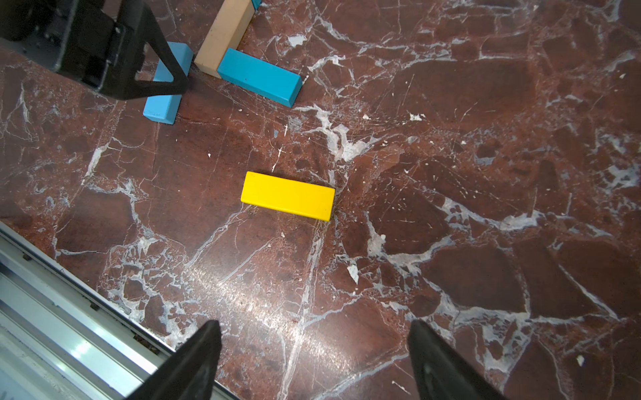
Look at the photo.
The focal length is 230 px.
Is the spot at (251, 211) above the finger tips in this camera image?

Yes.

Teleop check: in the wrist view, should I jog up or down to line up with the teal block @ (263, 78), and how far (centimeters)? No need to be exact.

Up 9 centimetres.

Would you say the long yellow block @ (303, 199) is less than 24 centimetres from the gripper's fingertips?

Yes.

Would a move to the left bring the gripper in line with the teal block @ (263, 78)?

Yes.

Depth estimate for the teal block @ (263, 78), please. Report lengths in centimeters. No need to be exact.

24 centimetres.

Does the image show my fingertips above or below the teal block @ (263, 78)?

Below.

